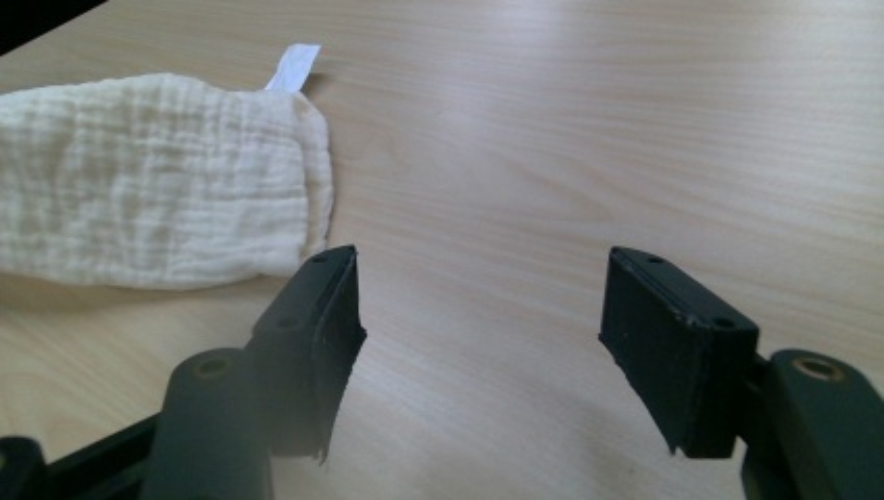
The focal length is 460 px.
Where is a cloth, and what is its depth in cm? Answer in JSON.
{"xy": [157, 192], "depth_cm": 19.3}
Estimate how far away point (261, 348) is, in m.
0.068
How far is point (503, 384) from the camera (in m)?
0.142
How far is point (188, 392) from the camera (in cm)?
6.0
